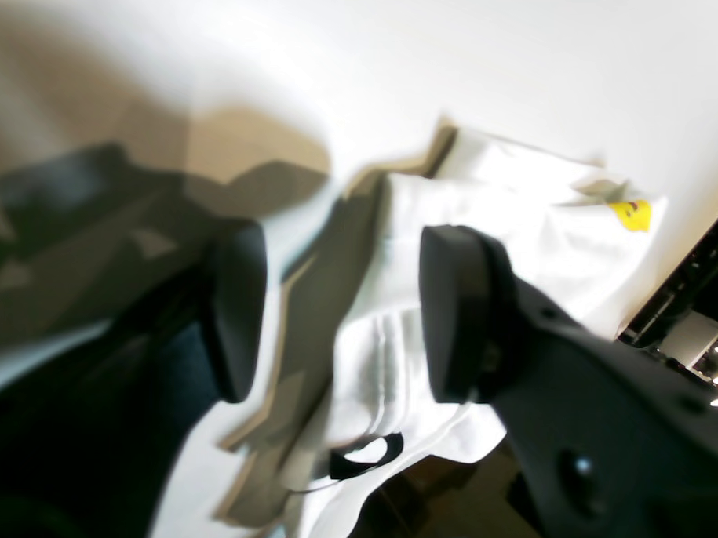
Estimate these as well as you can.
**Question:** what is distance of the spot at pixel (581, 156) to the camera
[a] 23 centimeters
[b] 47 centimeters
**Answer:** [a]

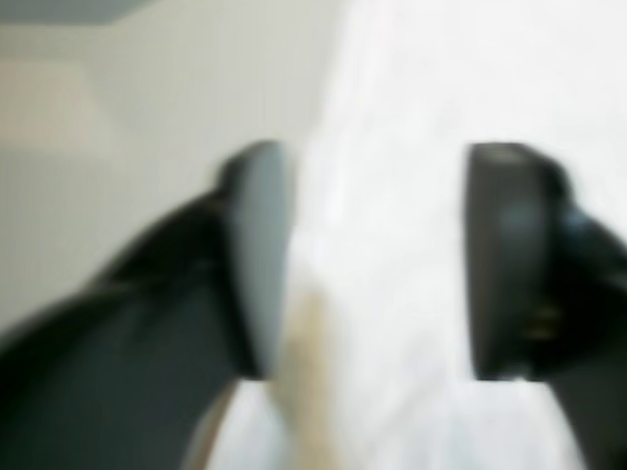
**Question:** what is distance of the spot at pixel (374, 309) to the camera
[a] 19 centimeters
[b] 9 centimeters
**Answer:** [a]

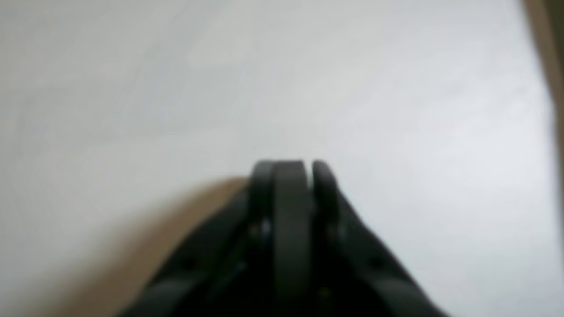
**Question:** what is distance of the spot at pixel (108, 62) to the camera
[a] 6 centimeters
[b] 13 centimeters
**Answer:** [b]

